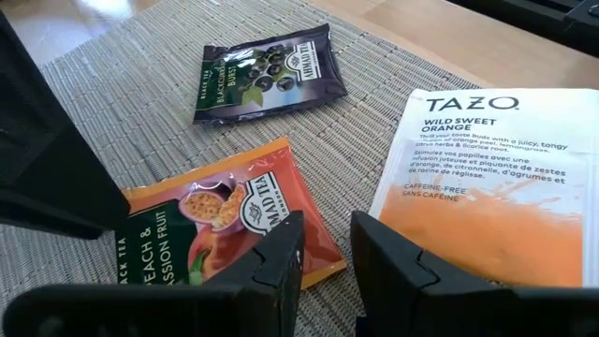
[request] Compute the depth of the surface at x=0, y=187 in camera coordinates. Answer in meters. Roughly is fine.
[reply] Around 0.10 m.
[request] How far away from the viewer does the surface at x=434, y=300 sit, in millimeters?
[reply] That's 52 mm.
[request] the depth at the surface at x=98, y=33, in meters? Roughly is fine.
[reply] It's 0.26 m away.
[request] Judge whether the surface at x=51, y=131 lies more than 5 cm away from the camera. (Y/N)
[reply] Y
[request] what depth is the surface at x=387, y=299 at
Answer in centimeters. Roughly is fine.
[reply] Its depth is about 7 cm.
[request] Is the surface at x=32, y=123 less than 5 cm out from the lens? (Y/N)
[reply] N
